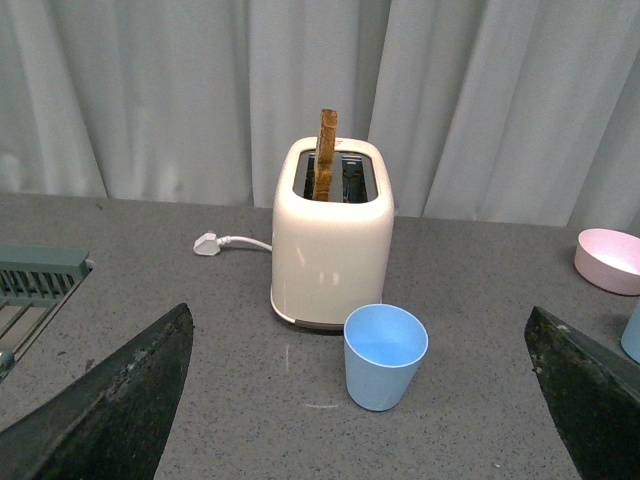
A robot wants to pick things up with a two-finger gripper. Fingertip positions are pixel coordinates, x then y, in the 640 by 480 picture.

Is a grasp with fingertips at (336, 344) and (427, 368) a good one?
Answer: Yes

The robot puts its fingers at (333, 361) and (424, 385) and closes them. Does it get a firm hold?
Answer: Yes

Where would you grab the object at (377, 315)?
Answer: [[335, 343], [428, 366]]

